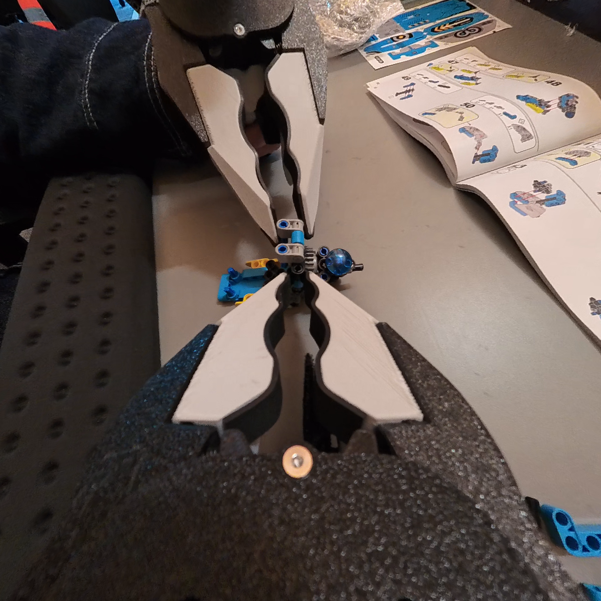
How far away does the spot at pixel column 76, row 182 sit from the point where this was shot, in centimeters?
25.0 centimeters
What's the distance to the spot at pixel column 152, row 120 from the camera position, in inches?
8.8 inches
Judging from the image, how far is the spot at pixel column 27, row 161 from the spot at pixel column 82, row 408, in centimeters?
26.7 centimeters
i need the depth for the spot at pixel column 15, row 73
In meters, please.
0.220 meters
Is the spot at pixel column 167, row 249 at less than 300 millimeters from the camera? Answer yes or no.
yes
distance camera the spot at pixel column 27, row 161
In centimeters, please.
25.0 centimeters
